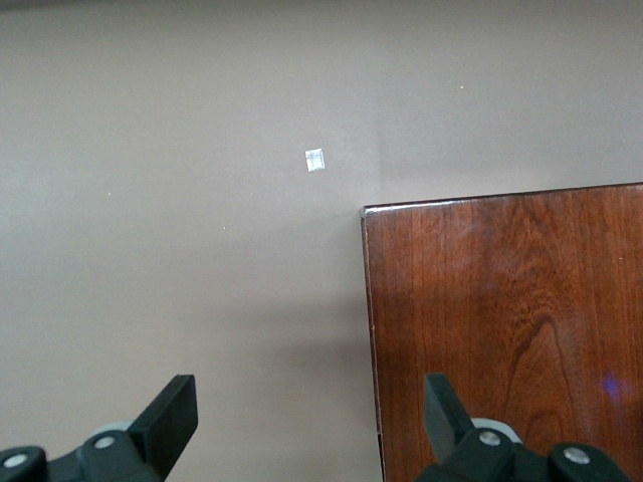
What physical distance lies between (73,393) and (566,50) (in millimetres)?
881

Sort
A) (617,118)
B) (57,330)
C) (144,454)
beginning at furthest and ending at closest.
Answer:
(57,330) > (617,118) > (144,454)

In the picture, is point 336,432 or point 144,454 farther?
point 336,432

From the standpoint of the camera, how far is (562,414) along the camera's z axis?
0.356m

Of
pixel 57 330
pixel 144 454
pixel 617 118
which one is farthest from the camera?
pixel 57 330

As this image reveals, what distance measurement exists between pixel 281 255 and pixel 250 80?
25.4cm

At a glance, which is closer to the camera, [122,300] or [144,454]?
[144,454]

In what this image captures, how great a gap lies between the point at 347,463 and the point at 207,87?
23.40 inches

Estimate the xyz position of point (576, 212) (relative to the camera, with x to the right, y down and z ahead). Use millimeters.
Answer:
(223, -29, 342)

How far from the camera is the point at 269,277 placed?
573 mm

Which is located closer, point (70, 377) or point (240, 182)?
point (240, 182)

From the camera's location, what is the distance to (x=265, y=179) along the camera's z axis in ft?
1.847

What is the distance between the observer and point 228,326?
0.582 meters

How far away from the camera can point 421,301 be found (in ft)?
1.159

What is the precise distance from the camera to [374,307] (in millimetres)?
356

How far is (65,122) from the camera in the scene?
22.63 inches

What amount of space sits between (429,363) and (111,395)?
1.669ft

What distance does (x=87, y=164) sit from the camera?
1.895ft

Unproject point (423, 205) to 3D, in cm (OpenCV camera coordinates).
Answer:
(8.8, -3.6, 34.8)

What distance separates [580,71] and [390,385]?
49.6 centimetres

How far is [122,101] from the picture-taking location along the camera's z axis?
1.861ft

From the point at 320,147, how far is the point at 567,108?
0.344 meters

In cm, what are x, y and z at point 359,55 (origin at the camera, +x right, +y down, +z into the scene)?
(4.8, -26.5, 54.2)
